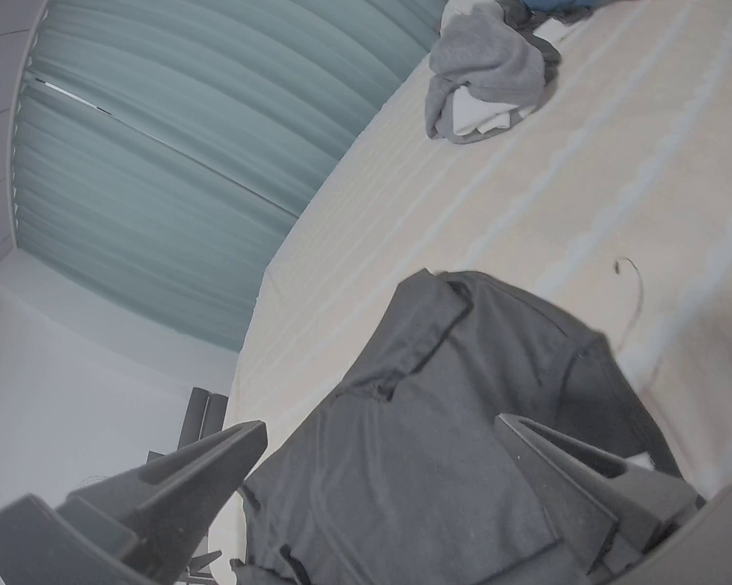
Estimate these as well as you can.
In terms of distance from the camera, does pixel (444, 444) exceed pixel (228, 337)? Return a boolean.
Answer: false
I wonder if pixel (167, 305) is further away from the camera than pixel (299, 359). Return a boolean.
Answer: true
Is pixel (441, 101) more in the foreground than pixel (521, 263)? Return a boolean.
Answer: false
How far off is pixel (143, 334) from whoever took this picture?
Answer: 185.0 cm
